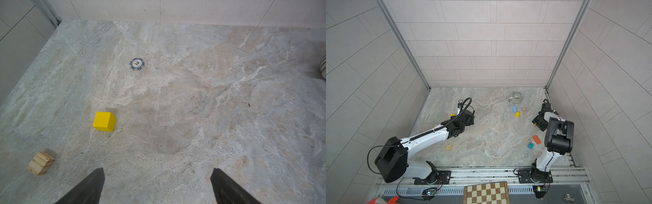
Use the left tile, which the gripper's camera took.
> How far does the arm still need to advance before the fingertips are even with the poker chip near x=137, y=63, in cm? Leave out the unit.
27.5
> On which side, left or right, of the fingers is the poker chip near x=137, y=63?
left
